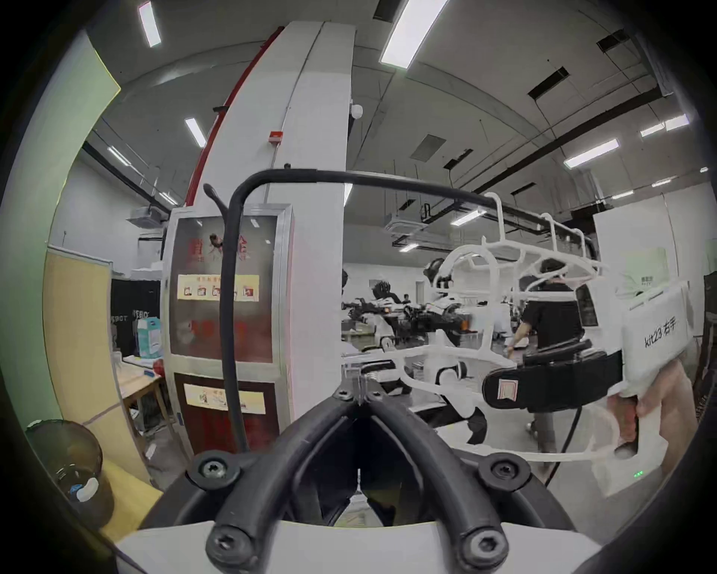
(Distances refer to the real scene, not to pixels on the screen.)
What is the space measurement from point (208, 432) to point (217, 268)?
89.1cm

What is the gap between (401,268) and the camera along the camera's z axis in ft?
21.771

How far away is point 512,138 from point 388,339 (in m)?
4.391

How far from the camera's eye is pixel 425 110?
2.675m

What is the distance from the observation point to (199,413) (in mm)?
780

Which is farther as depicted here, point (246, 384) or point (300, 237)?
point (300, 237)

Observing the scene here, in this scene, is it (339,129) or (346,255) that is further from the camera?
(346,255)

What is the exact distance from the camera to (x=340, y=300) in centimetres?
122.6

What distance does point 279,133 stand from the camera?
1133 millimetres

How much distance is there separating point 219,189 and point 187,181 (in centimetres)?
568.3

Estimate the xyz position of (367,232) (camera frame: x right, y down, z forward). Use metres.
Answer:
(0.268, -1.730, 6.459)

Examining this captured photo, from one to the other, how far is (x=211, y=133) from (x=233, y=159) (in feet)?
1.906

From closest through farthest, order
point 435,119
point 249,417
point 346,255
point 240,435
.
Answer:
point 240,435, point 249,417, point 435,119, point 346,255

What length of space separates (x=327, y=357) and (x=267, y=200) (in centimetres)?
100.7

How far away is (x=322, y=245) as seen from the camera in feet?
3.991

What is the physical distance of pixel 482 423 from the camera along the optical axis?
122.4 centimetres

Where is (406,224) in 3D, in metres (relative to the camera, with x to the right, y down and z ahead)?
(1.275, -1.718, 5.465)

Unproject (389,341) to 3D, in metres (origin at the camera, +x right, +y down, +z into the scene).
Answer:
(0.403, 0.707, 2.720)

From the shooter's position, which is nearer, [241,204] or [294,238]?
[241,204]

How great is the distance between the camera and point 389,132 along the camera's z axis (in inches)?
133.90

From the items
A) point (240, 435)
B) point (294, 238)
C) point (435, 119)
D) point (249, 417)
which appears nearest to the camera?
point (240, 435)

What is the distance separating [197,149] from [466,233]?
828.9 cm

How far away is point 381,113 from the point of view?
2814 mm
